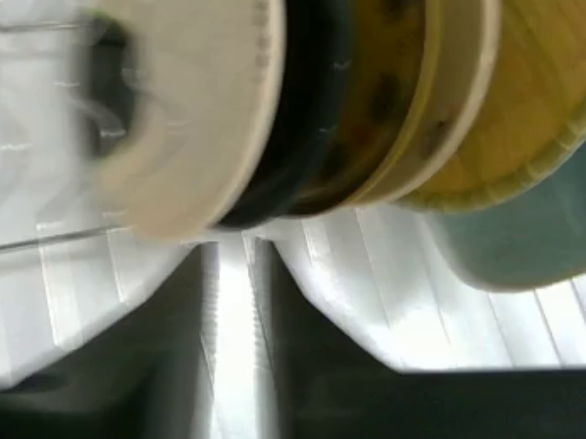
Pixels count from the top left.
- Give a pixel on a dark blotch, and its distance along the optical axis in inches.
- [110, 86], 11 inches
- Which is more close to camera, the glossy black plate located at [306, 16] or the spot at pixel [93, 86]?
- The glossy black plate located at [306, 16].
